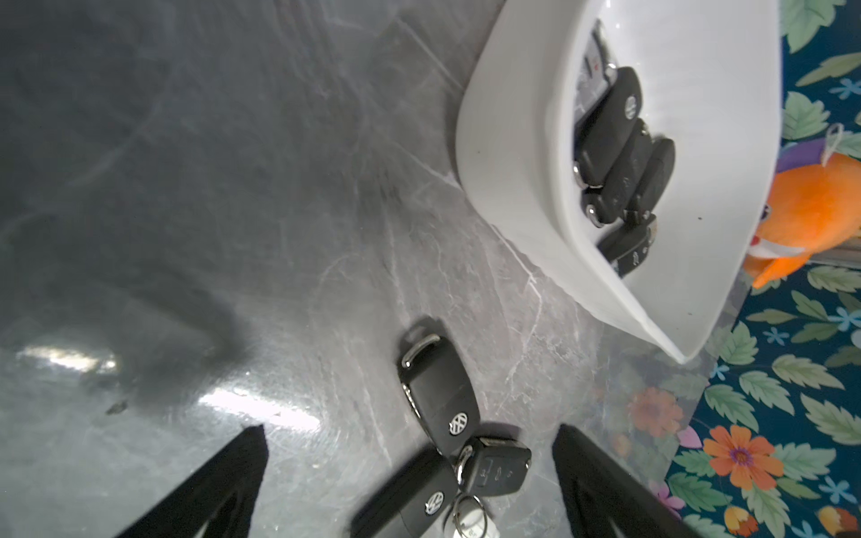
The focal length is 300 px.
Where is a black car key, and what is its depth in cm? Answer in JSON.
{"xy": [435, 379], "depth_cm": 15.1}
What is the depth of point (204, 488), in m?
0.068
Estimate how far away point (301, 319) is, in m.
0.123
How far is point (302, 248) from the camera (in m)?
0.118
